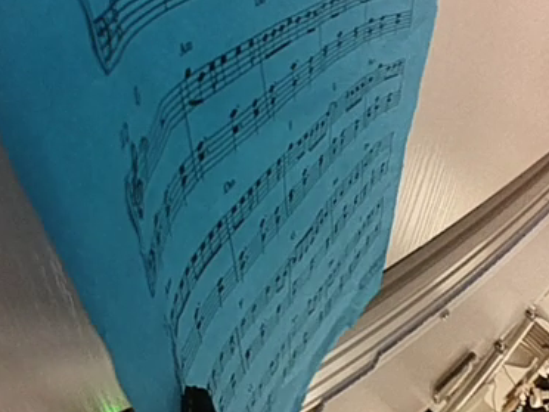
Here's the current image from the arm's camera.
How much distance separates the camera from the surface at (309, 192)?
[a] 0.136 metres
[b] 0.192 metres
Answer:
[b] 0.192 metres
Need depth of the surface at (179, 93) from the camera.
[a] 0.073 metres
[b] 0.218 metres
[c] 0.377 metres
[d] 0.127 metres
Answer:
[d] 0.127 metres
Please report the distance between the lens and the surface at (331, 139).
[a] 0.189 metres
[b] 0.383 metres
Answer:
[a] 0.189 metres
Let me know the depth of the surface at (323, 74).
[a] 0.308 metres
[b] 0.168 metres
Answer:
[b] 0.168 metres
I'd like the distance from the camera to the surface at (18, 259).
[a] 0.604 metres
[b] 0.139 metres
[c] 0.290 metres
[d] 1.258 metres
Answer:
[b] 0.139 metres
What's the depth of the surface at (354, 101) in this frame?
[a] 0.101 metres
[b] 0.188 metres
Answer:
[b] 0.188 metres
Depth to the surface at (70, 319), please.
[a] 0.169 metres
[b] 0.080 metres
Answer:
[a] 0.169 metres
